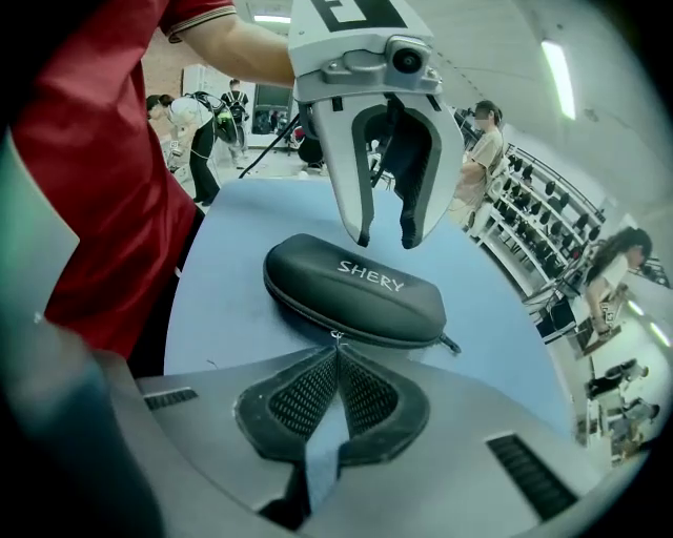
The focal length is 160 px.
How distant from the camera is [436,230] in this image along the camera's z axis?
35.9 cm

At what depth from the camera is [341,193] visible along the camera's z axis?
9.3cm

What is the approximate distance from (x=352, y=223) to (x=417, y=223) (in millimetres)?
43

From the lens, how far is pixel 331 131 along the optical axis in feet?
0.258

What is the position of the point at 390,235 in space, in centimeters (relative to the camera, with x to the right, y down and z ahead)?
(10.0, -6.1, 29.4)

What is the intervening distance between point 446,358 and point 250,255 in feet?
0.883

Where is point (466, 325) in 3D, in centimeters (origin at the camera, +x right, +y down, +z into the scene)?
(18.6, 8.4, 18.7)

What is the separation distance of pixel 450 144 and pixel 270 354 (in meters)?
0.218

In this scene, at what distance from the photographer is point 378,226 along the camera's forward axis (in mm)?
305

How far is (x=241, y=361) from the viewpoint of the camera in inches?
4.73

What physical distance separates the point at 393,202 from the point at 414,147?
348 millimetres

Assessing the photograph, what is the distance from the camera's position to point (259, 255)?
189 millimetres

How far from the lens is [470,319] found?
0.195m

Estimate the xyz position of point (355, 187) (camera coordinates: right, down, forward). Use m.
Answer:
(0.011, -0.049, 0.091)

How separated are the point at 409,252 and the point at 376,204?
170 mm

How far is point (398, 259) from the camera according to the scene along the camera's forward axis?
25.2 centimetres

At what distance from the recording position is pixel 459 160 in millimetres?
78
